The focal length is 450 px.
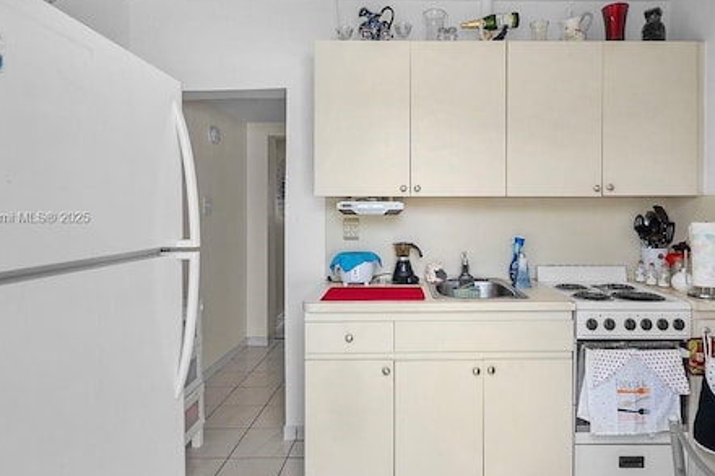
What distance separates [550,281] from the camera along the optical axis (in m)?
2.46

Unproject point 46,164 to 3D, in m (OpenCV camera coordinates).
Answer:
(-0.56, -0.14, 0.89)

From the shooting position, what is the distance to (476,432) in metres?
1.96

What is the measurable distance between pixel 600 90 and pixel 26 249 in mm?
2322

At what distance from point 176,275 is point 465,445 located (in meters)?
1.42

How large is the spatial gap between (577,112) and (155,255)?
1.98m

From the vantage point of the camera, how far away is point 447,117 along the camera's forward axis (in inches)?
86.4

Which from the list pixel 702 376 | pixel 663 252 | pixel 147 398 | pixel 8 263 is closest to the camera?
pixel 8 263

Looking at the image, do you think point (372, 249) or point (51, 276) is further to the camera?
point (372, 249)

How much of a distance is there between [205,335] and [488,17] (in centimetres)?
296

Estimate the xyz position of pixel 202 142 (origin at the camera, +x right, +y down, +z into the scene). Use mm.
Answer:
(-1160, -742, 3571)

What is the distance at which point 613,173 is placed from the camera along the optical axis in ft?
7.00

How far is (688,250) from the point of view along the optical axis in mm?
2109

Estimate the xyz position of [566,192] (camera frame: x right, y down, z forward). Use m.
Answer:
(1.07, -0.23, 2.17)

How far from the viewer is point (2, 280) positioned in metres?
0.83

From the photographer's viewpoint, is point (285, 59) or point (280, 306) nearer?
point (285, 59)

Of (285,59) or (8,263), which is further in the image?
(285,59)

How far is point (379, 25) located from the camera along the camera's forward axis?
2315 mm

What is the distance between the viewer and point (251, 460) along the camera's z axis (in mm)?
2513

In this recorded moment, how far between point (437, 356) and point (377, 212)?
0.80 meters

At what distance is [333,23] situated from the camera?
8.31 ft

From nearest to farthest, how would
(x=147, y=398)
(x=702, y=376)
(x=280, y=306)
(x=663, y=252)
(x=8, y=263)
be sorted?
(x=8, y=263)
(x=147, y=398)
(x=702, y=376)
(x=663, y=252)
(x=280, y=306)

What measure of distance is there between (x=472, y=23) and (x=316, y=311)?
65.1 inches
